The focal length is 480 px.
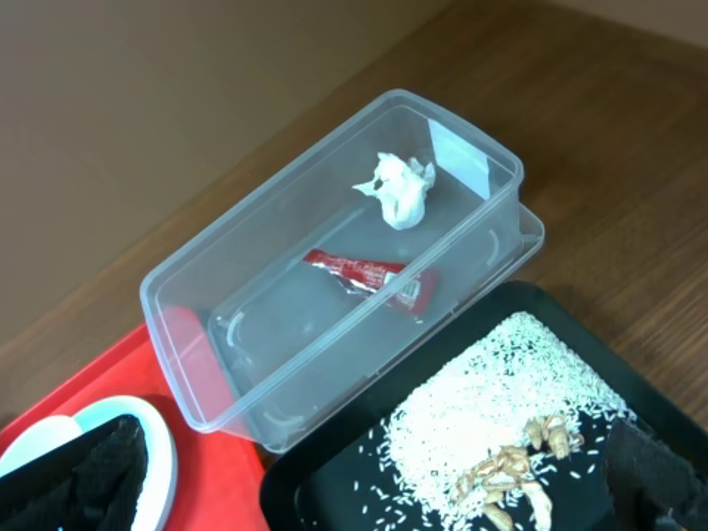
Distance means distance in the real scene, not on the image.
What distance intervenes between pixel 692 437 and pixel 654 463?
0.273 metres

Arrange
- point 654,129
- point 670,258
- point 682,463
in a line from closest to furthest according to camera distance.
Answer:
point 682,463, point 670,258, point 654,129

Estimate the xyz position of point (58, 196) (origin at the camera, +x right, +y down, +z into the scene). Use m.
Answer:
(-0.350, -0.082, 0.580)

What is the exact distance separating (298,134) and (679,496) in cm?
63.6

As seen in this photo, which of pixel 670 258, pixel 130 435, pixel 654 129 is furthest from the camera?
pixel 654 129

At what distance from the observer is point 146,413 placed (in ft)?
1.510

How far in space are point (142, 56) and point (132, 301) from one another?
286mm

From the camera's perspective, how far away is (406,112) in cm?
46.6

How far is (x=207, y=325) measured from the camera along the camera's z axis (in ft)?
1.676

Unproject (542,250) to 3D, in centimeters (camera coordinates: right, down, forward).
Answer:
(17.1, -1.4, 42.7)

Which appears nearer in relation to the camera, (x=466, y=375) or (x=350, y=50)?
(x=466, y=375)

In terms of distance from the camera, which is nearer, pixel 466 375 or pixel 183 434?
pixel 466 375

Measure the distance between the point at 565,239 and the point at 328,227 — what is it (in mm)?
240

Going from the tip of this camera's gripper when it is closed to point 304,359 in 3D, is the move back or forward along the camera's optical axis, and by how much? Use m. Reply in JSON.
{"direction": "forward", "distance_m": 0.245}

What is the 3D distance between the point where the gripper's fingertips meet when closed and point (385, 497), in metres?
0.302

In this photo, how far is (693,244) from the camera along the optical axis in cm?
37.7

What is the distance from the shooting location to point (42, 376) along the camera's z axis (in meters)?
0.589

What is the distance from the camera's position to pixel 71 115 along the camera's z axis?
0.536 m

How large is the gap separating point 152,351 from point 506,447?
38.3cm

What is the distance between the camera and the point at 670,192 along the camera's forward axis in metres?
0.409

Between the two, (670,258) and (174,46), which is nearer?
(670,258)

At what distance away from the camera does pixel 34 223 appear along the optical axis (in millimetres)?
584

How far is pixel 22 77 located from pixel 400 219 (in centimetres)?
40.7

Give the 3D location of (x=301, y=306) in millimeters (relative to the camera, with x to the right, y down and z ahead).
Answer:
(-52, 41, 489)

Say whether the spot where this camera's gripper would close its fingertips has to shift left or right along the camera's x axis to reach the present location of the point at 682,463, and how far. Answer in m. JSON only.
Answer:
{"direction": "right", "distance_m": 0.046}

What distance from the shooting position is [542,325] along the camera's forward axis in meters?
0.387

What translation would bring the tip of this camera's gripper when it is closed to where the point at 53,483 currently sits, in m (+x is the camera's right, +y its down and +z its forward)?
(-0.047, -0.003, -0.025)
